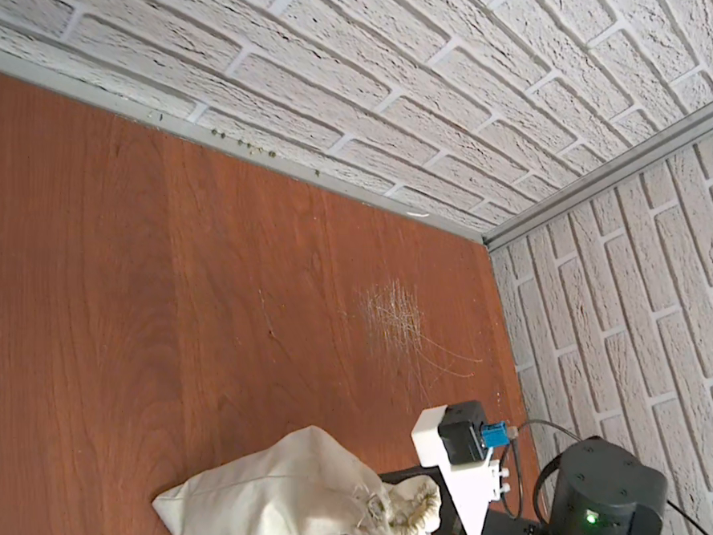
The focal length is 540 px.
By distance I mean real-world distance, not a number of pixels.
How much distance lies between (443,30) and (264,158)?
262 mm

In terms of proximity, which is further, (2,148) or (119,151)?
(119,151)

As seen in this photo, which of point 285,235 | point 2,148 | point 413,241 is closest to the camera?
point 2,148

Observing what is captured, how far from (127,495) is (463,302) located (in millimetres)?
558

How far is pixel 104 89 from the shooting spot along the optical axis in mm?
607

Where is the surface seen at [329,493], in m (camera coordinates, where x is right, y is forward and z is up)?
(-0.018, 0.420, -0.165)

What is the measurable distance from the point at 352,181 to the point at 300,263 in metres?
0.190

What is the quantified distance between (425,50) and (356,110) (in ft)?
0.382

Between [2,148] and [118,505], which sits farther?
[2,148]

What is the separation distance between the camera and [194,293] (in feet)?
1.893

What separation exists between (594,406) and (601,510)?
58.2 centimetres

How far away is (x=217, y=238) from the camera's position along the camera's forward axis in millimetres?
621

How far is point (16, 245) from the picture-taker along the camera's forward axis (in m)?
0.495

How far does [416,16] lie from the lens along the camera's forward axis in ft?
1.913

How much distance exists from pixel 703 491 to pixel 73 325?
79.2cm

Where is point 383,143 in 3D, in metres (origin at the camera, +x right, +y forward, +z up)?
(0.044, 0.760, 0.157)

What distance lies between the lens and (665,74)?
0.692 m

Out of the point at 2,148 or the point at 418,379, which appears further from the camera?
the point at 418,379

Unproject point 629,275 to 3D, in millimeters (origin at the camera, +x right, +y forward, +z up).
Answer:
(451, 828, -12)

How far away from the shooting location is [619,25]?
61.1 centimetres

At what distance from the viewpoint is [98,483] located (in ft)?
1.501

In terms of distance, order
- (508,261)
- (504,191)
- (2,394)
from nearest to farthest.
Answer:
(2,394) < (504,191) < (508,261)

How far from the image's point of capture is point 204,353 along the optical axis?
0.557 m
